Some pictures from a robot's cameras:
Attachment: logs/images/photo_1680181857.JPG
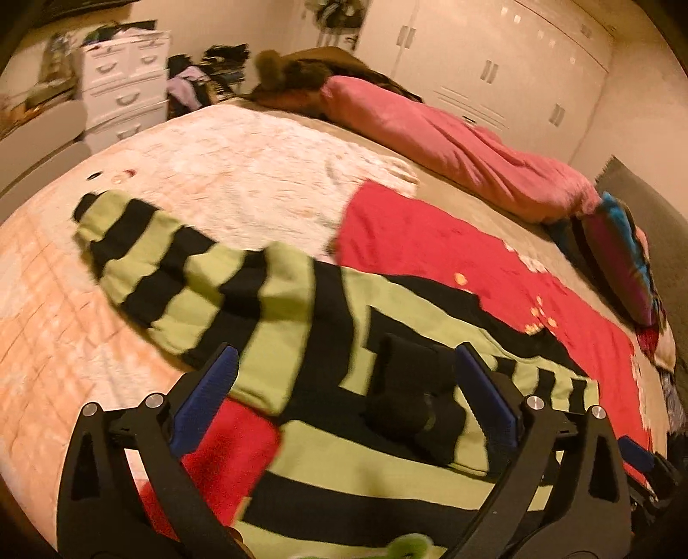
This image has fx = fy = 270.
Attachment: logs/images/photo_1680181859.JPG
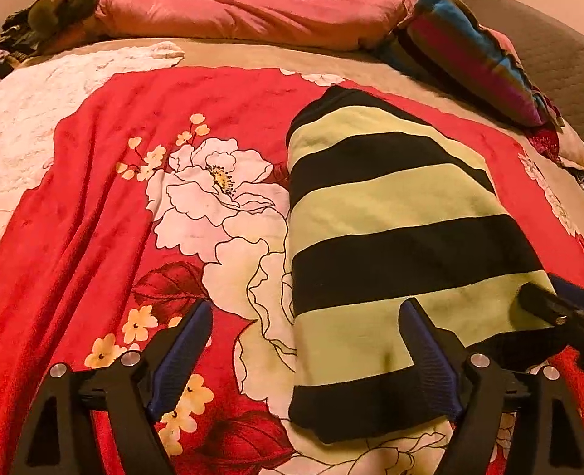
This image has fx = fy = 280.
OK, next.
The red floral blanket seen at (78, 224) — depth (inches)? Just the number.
7.4
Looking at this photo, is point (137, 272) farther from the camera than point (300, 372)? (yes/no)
Yes
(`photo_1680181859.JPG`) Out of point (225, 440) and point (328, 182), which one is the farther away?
point (328, 182)
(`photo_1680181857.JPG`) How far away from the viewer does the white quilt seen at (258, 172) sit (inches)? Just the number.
16.1
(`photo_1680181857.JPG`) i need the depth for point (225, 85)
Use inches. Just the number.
56.0
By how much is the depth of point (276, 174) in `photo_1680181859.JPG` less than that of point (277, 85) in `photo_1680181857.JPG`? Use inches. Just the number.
17.2
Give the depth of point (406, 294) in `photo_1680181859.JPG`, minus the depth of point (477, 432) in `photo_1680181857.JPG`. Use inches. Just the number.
-1.2
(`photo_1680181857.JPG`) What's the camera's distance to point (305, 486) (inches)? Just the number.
4.9
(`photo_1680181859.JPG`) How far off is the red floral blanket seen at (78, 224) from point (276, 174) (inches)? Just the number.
7.6
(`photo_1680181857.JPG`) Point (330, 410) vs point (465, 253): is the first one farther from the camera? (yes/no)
No
